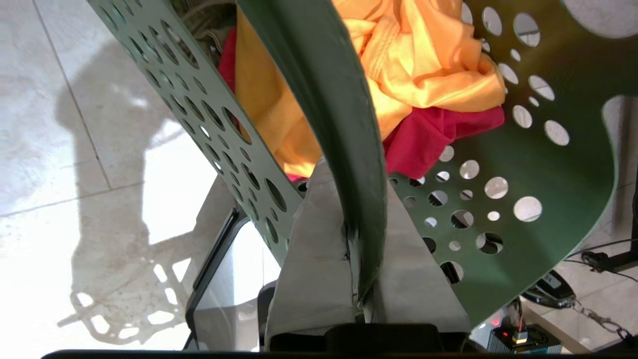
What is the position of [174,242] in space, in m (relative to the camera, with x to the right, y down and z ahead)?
(-0.303, 0.125, 0.682)

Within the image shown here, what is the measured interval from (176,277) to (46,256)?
0.777 ft

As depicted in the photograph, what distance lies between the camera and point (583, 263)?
842 millimetres

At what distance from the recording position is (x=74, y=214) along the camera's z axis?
0.61 meters

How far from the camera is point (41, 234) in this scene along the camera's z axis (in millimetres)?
602

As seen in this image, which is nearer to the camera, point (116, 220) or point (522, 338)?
point (522, 338)

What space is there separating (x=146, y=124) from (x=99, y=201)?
6.82 inches

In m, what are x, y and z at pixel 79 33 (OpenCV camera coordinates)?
(-0.398, -0.249, 0.538)

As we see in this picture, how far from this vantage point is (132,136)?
598 millimetres

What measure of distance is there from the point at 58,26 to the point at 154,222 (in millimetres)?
371

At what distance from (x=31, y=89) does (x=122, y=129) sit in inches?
5.60

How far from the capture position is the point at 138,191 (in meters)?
0.63

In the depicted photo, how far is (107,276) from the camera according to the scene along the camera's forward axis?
2.194 ft

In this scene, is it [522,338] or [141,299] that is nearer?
[522,338]

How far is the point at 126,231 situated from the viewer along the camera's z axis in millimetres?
656

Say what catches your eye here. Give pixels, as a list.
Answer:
- red garment (433, 134)
- chain (606, 323)

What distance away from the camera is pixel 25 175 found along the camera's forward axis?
22.50 inches
